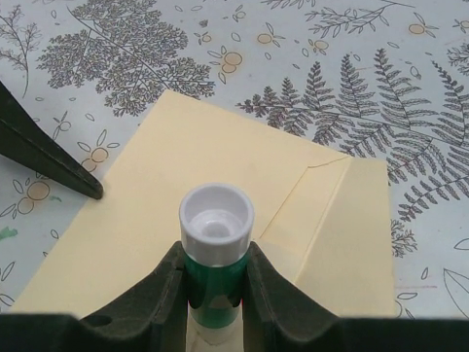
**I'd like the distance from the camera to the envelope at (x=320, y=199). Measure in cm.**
Approximately 18.2 cm.

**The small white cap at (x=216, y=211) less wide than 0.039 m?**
yes

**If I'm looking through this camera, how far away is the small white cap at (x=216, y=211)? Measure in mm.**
103 mm from the camera.

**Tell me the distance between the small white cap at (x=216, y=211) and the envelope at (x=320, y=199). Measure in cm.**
Roughly 9.3 cm.

